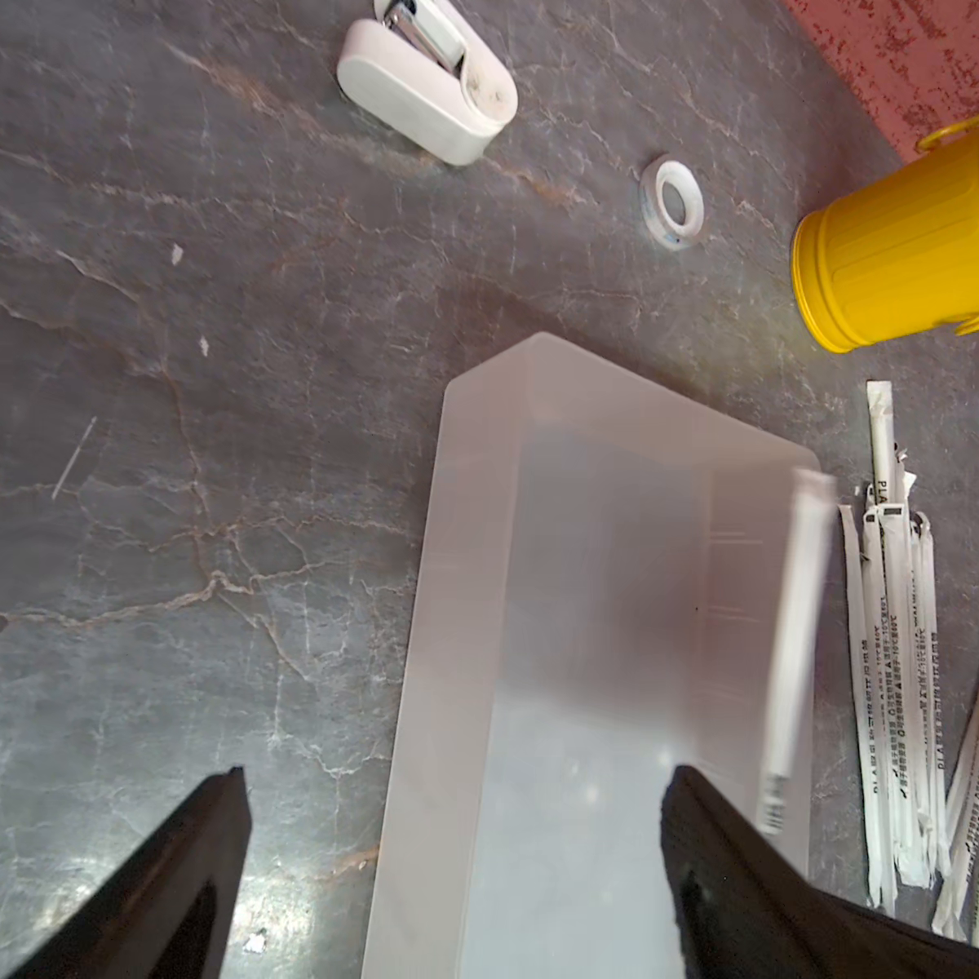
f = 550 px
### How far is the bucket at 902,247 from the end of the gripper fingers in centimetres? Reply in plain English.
My estimate: 38.1 cm.

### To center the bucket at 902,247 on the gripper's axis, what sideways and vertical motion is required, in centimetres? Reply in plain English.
Aligning the claw with the bucket at 902,247 in the end effector's frame takes 25.8 cm right and 6.0 cm up.

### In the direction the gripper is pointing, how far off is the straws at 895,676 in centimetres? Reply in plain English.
Still 22.2 cm.

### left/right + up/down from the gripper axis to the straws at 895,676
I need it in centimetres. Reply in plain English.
The gripper should go 31.0 cm right and 19.6 cm down.

